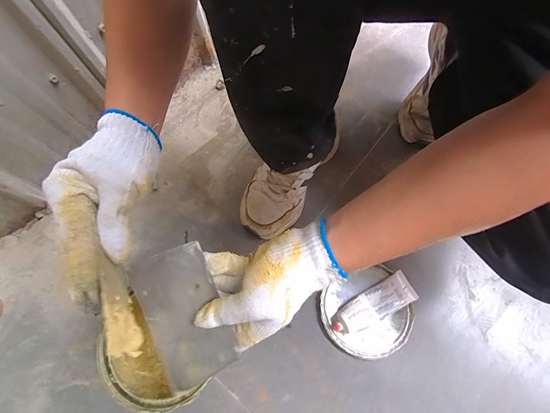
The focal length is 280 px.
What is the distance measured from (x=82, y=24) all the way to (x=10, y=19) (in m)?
0.088

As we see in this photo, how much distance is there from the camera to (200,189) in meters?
0.560

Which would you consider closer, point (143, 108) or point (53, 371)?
point (143, 108)

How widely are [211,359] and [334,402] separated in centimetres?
26.1

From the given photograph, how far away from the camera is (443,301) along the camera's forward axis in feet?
1.571

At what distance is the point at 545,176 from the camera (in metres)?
0.191

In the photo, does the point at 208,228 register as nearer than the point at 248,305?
No

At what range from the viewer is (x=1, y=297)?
1.618ft

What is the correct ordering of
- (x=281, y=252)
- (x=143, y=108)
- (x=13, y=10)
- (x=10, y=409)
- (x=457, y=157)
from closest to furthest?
(x=457, y=157)
(x=281, y=252)
(x=143, y=108)
(x=13, y=10)
(x=10, y=409)

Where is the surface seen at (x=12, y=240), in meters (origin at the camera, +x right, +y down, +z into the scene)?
(-0.499, 0.064, 0.528)

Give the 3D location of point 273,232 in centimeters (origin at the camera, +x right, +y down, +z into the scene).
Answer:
(-0.3, 4.7, 49.9)

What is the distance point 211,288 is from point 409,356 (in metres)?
0.364

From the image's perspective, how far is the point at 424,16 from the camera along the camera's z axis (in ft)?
1.279

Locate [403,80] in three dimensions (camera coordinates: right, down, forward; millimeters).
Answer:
(297, -293, 644)

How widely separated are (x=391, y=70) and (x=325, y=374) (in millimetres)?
651

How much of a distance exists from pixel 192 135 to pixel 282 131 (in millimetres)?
291

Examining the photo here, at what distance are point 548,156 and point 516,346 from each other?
1.395 ft

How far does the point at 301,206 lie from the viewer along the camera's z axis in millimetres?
523

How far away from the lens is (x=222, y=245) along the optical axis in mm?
518

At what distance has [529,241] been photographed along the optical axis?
272mm

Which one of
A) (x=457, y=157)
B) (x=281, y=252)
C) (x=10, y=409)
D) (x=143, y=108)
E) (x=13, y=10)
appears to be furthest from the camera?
(x=10, y=409)

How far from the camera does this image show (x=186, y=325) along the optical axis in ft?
0.925

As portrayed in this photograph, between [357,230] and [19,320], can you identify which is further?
[19,320]
